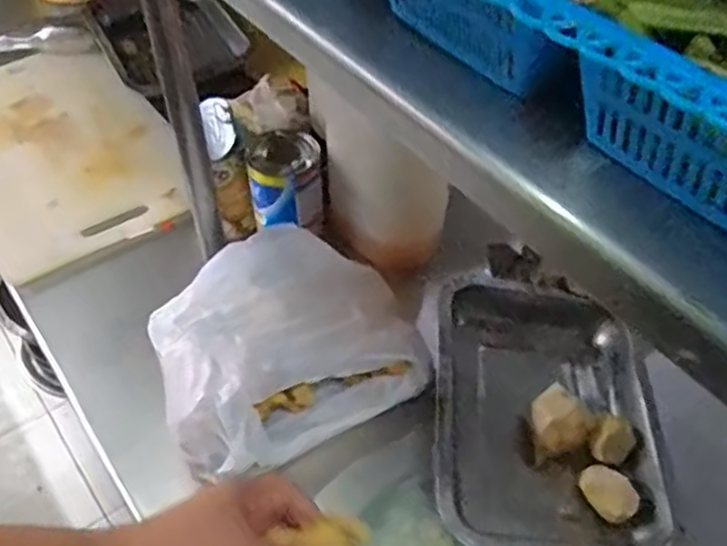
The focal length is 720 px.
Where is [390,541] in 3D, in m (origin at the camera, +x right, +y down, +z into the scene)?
(0.020, 0.199, 0.532)

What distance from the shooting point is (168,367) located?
0.569 metres

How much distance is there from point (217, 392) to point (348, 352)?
11.0 centimetres

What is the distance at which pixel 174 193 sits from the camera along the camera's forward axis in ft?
2.579

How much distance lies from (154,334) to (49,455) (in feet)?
3.298

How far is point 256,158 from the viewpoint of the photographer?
2.220 feet

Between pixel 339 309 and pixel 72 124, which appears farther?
pixel 72 124

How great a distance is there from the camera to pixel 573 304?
2.166 feet

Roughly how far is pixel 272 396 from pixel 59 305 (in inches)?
11.57

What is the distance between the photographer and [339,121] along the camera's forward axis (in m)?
0.662

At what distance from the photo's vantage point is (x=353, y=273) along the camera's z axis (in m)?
0.643

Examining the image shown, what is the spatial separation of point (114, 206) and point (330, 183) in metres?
0.248

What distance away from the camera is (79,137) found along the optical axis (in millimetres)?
862

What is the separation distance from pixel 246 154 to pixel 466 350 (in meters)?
0.281

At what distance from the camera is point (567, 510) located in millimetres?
562

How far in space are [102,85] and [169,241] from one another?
276 mm

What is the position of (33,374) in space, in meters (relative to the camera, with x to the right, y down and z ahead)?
(-0.581, 0.178, 1.260)

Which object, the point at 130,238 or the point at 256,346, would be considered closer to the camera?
the point at 256,346

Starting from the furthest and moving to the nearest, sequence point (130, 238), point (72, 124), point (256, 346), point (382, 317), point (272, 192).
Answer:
1. point (72, 124)
2. point (130, 238)
3. point (272, 192)
4. point (382, 317)
5. point (256, 346)

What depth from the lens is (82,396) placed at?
71.9 cm

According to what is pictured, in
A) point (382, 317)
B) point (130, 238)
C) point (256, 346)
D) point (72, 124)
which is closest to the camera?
point (256, 346)

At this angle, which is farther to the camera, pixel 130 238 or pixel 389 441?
pixel 130 238

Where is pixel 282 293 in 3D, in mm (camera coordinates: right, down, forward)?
(-67, 17, 596)
